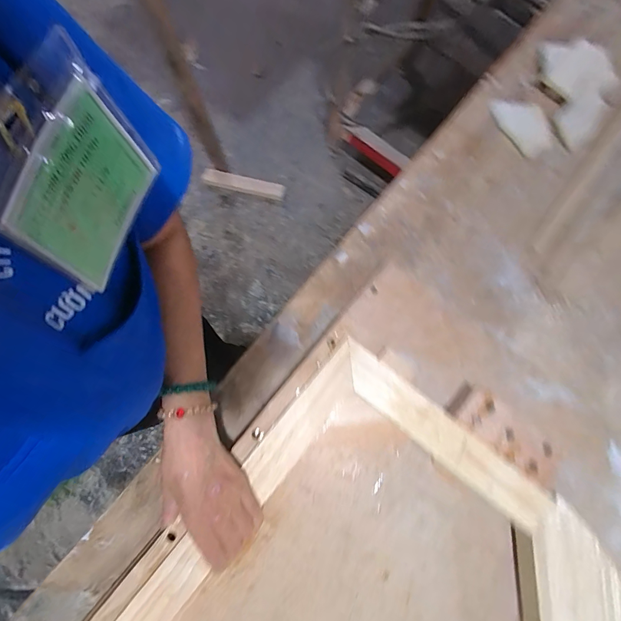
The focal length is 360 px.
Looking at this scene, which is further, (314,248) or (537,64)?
(314,248)

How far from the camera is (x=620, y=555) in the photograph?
0.390 metres

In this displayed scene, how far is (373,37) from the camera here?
950 millimetres

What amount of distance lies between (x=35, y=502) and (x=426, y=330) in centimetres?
41.3

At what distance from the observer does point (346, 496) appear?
1.311 ft

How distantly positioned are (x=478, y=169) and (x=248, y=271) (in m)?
0.873

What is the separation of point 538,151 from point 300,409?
49.7 centimetres

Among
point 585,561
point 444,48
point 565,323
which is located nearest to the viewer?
point 585,561

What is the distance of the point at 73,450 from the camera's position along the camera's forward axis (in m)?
0.226

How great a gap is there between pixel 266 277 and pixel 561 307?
93.0 cm

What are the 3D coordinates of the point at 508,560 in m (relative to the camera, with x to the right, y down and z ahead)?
(0.213, 0.270, 0.379)

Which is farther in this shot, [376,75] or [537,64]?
[376,75]

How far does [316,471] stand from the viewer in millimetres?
403

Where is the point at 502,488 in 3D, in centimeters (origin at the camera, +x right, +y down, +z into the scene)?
(19.9, 18.7, 37.3)

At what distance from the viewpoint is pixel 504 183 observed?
1.783 ft

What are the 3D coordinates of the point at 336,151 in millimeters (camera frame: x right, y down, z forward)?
(89, -566, 1381)

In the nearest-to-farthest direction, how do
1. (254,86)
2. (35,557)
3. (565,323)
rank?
(565,323), (35,557), (254,86)

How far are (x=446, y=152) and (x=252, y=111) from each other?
1.153 meters

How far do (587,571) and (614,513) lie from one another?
8.6 cm

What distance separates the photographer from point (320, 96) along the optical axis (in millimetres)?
1420

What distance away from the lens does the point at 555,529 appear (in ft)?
1.204

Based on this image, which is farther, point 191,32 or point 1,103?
point 191,32

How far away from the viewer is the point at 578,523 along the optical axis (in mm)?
372
